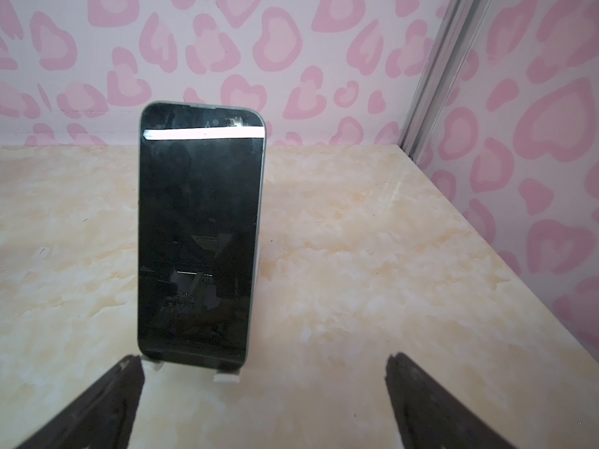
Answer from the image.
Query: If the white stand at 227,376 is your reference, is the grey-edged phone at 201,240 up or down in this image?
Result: Up.
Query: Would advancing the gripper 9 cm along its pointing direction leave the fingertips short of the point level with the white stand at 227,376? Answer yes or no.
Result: No.
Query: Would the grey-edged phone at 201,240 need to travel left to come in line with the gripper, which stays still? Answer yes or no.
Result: No.
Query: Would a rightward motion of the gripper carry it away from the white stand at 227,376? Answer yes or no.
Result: Yes.
